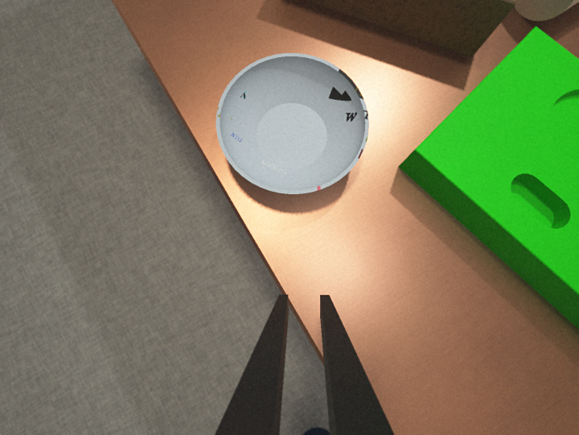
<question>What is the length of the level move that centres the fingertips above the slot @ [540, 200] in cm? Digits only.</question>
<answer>13.3</answer>
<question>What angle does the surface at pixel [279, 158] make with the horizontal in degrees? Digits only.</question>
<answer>0</answer>
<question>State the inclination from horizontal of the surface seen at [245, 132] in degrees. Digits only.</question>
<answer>34</answer>
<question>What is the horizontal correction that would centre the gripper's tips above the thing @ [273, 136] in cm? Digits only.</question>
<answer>9.5</answer>
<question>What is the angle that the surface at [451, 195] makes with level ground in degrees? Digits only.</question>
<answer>90</answer>
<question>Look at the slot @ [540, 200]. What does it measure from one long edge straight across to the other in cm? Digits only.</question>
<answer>1.7</answer>
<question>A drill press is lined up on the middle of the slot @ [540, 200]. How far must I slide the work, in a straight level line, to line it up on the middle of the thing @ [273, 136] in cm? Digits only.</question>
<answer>13.5</answer>
